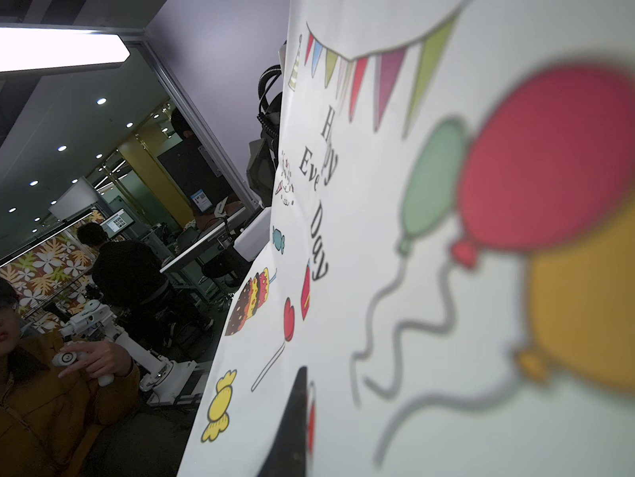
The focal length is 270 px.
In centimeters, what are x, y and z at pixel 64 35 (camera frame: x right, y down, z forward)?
(-49.5, -36.8, 49.8)

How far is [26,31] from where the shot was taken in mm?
451

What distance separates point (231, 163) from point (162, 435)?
2.609 feet

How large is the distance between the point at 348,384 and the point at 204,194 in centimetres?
98.4

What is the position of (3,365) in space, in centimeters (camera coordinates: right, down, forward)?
(-80.5, 30.3, 66.7)

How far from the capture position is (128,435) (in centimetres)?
81.4

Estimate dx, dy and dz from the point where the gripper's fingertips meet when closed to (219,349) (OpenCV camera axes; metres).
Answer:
(-0.061, 0.018, 0.076)

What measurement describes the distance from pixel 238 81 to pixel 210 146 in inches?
7.66

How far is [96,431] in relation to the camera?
2.701 ft

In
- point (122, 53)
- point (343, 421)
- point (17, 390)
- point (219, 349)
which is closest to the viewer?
point (343, 421)

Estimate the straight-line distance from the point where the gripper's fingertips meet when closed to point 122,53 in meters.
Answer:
0.791

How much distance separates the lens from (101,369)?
2.408ft

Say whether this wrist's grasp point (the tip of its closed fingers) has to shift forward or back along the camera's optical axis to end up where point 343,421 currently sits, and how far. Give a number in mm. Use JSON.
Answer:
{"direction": "back", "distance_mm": 27}

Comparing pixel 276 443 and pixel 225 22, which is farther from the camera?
pixel 225 22

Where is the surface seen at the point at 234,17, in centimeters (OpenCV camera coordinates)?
(-19.6, -48.7, 61.3)

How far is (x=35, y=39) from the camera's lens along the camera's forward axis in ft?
1.509

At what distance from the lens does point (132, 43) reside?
63.4 cm

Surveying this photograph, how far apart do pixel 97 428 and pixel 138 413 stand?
0.110 m

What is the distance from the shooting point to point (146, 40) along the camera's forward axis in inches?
26.28

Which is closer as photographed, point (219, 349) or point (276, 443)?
point (276, 443)

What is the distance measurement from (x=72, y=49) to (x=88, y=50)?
0.095 feet

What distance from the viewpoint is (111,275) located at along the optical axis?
7.609ft

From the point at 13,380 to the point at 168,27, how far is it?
3.134 feet

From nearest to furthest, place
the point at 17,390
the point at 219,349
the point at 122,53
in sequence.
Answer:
the point at 219,349 → the point at 122,53 → the point at 17,390

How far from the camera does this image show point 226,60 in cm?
66.6

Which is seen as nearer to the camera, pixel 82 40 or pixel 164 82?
pixel 82 40

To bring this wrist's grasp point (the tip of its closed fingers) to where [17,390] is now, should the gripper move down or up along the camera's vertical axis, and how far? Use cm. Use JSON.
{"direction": "down", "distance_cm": 32.7}
